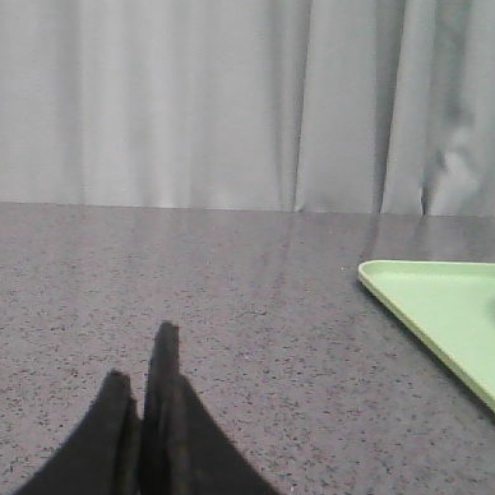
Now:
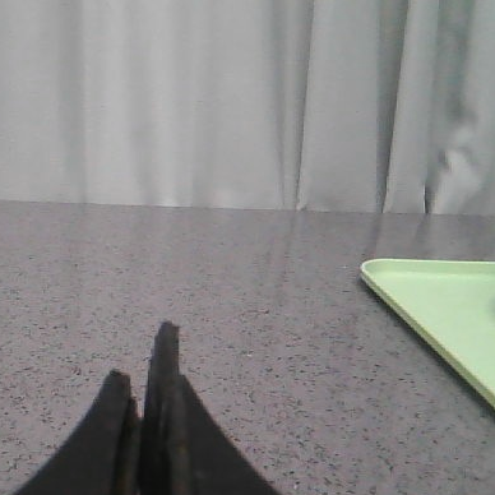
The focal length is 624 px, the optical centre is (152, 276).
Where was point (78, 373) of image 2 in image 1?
[75, 375]
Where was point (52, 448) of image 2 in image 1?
[49, 451]
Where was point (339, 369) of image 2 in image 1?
[337, 370]
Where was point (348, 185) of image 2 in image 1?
[346, 186]
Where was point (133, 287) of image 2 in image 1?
[130, 289]
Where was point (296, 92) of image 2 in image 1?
[294, 93]
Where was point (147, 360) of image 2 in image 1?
[145, 361]
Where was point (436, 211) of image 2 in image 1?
[434, 212]
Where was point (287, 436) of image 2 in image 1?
[284, 438]
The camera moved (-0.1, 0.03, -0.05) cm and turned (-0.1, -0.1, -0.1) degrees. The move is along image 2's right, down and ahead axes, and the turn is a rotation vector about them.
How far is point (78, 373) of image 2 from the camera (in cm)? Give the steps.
Match in image 1: (75, 375)
Lens distortion: small
Corrected for the turn = (75, 375) rotated by (0.1, 0.1, 0.1) degrees = (76, 374)
Shift in x = 76 - 78 = -2 px, too small to triangulate
Depth by eye ≈ 35.2 cm
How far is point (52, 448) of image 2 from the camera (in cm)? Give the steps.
Match in image 1: (49, 451)
Lens distortion: small
Corrected for the turn = (49, 451) rotated by (0.1, 0.1, 0.1) degrees = (50, 450)
Shift in x = 50 - 52 = -2 px, too small to triangulate
Depth by eye ≈ 28.4 cm
